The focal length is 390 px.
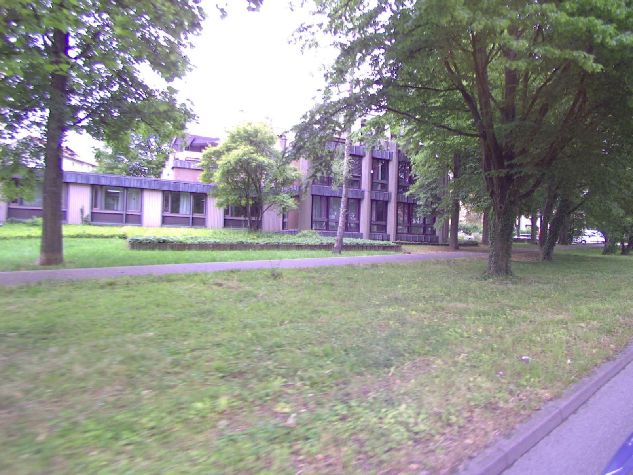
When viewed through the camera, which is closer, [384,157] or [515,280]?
[515,280]

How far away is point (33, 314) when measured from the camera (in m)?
6.38

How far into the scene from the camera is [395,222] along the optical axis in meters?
30.6

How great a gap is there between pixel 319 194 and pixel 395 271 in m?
15.4

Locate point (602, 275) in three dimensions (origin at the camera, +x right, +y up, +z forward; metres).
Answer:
(9.84, -1.25, 13.09)

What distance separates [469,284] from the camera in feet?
34.4

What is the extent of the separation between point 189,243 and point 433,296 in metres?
14.2

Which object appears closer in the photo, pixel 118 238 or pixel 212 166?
pixel 118 238

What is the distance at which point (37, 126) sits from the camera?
14.2 meters

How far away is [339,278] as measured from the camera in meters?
11.8

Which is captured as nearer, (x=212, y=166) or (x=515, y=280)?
(x=515, y=280)

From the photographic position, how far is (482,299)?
27.4ft

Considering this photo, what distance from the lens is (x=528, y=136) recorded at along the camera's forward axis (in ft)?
32.3

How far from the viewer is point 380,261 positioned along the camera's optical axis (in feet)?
54.7

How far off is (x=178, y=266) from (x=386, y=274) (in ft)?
22.1

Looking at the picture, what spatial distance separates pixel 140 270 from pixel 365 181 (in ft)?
66.9

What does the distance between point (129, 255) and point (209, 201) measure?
538 inches

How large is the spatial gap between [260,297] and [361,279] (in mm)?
4069

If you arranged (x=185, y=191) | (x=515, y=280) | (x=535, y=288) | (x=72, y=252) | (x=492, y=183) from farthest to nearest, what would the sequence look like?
(x=185, y=191) → (x=72, y=252) → (x=492, y=183) → (x=515, y=280) → (x=535, y=288)

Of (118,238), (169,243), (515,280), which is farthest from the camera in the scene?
(118,238)

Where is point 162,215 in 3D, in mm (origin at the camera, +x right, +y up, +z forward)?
(-10932, 1498, 28531)

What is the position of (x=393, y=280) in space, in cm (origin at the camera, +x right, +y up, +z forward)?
(225, -119, 1134)

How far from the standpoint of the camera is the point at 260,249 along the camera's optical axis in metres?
20.7
